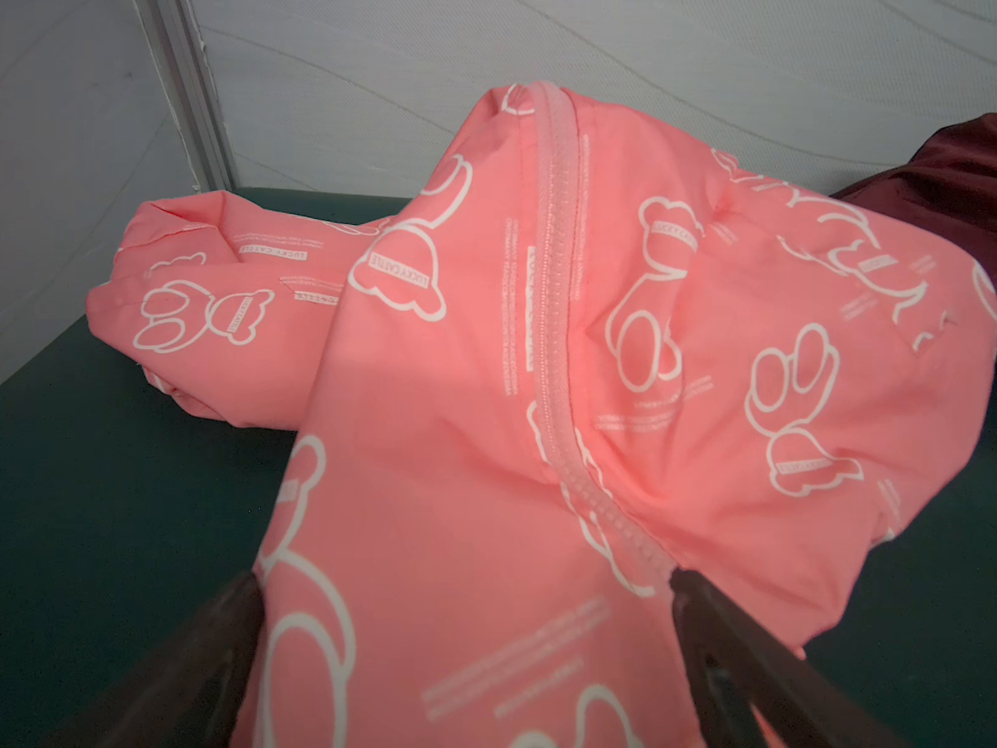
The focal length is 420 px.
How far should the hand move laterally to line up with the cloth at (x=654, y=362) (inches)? right 2.5in
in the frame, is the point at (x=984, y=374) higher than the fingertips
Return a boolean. true
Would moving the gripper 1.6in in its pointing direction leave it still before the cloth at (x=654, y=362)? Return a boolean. true
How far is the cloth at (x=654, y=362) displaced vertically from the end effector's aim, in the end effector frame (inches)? up 1.0in
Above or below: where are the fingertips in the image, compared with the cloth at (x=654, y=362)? below
